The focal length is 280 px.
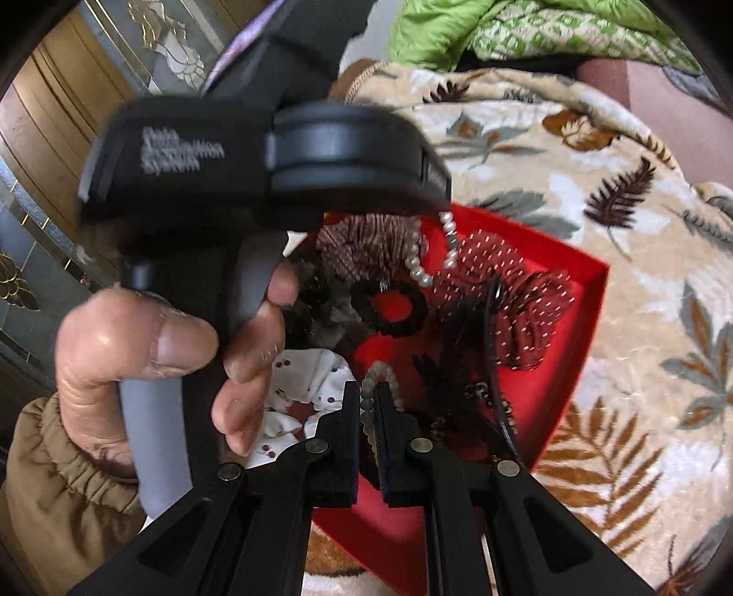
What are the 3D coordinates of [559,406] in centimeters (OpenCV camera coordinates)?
(10.8, 4.9, 12.0)

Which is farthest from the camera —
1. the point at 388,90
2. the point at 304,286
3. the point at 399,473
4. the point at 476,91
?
the point at 388,90

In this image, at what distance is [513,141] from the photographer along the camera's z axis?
0.928ft

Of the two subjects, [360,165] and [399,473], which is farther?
[399,473]

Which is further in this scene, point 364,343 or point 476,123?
point 476,123

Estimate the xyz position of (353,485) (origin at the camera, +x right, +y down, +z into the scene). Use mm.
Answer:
(-2, 45, 65)

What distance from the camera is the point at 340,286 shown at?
20.0cm

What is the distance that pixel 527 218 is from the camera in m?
0.215

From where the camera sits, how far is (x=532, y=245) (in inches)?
6.91

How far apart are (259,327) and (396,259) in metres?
0.145

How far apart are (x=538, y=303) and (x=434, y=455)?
4.78 inches

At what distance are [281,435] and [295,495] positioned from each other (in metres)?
0.090

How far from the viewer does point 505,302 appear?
0.506 feet

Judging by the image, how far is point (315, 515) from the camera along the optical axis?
126 mm

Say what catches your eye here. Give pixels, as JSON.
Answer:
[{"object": "black hair tie", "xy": [385, 307]}, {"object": "grey bead strand", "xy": [382, 373]}]

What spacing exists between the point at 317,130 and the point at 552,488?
19.3 cm

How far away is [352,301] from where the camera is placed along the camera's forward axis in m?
0.190

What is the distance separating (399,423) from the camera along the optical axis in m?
0.089
